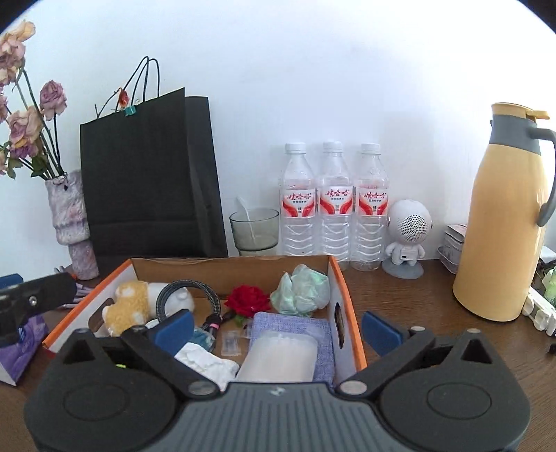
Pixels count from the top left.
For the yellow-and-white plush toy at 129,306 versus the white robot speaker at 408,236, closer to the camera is the yellow-and-white plush toy.
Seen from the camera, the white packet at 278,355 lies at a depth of twenty-two centimetres.
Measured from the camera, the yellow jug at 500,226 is twenty-five centimetres away.
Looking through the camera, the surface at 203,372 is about twenty-two centimetres away.
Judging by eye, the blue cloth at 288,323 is thirty-one centimetres from the camera.
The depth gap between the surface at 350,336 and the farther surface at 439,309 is eleven centimetres.
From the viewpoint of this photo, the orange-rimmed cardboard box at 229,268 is thirty-seven centimetres away.
